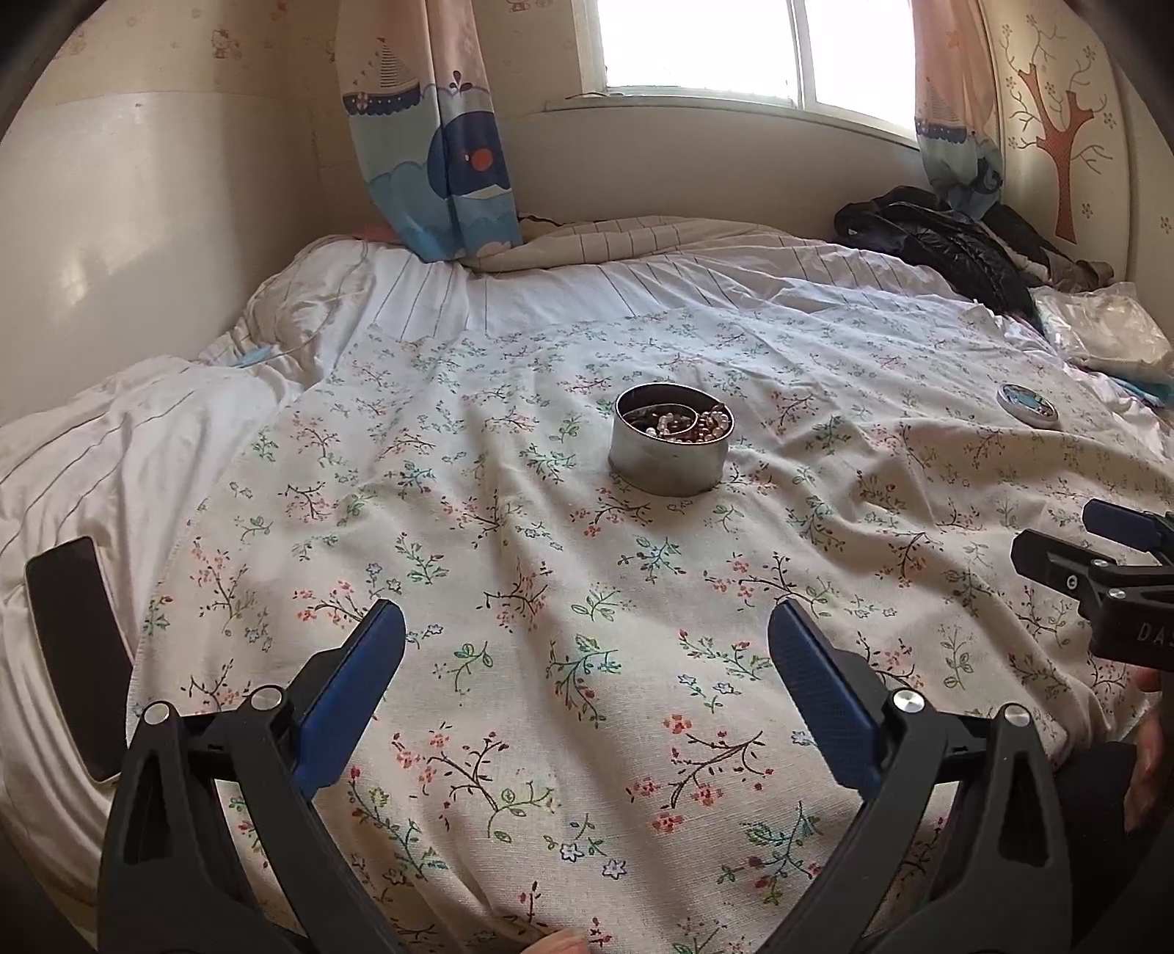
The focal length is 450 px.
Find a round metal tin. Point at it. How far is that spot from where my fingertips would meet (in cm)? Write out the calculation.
Where the fingertips would meet: pixel (582, 596), depth ≈ 13.1 cm
Round metal tin: pixel (672, 445), depth ≈ 32.2 cm
Forward = object depth − fingertip depth = 32.2 − 13.1 = 19.1 cm
Right of the fingertips ≈ 6.5 cm
Down from the fingertips ≈ -5.9 cm
Distance = √(forward² + right² + down²) = √(19.1² + 6.5² + (-5.9)²) = 21.0 cm
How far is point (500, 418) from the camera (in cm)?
42.5
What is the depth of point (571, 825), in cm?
14.4
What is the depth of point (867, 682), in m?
0.07
